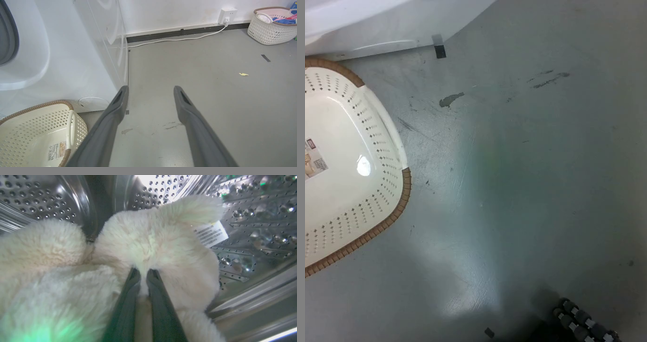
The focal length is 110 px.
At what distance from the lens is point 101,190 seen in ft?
0.810

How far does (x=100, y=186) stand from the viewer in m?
0.241
